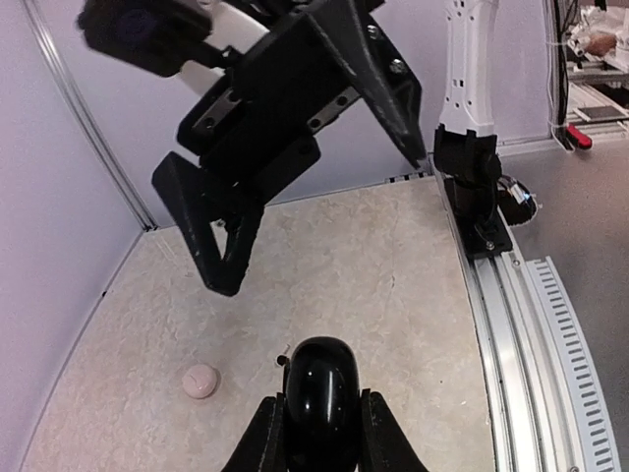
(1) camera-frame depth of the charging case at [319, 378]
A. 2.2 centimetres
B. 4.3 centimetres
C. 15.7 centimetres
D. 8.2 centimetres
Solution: D
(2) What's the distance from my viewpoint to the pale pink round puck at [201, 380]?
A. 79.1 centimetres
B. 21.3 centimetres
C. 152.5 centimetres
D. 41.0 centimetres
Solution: D
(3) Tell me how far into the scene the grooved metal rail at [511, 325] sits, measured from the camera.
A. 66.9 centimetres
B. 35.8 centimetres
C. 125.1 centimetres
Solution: B
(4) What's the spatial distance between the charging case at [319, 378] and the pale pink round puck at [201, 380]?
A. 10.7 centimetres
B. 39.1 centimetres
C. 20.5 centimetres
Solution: B
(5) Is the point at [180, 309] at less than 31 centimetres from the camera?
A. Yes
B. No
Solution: B
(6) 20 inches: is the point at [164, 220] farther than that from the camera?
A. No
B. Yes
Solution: B
